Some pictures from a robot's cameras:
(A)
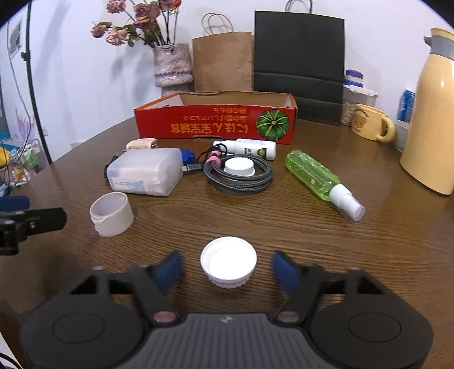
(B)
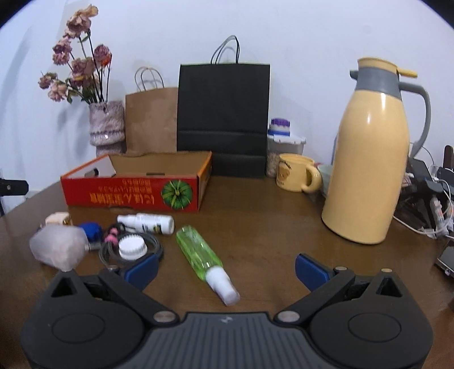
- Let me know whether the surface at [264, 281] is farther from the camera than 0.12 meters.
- yes
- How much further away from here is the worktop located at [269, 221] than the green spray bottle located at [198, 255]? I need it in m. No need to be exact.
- 0.13 meters
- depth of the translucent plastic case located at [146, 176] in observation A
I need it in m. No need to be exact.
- 0.23 meters
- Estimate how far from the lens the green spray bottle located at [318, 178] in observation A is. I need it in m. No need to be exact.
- 0.23 meters
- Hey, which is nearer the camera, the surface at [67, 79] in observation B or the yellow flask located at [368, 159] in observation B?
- the yellow flask located at [368, 159] in observation B
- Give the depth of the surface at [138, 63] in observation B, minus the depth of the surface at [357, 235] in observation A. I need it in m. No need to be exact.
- 0.39 meters
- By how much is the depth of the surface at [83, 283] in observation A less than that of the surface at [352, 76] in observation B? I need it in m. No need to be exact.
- 0.21 meters
